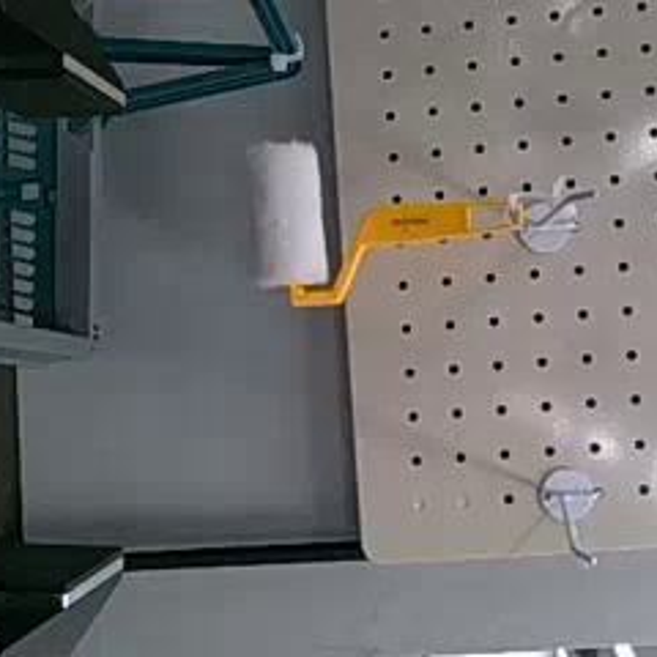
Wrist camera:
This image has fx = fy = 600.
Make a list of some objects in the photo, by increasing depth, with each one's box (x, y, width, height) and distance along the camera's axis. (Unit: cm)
yellow paint roller: [249, 142, 277, 165], 29.1 cm
teal metal frame: [101, 0, 203, 115], 30.2 cm
metal hook: [539, 468, 66, 99], 38.0 cm
metal hook: [512, 178, 85, 77], 38.7 cm

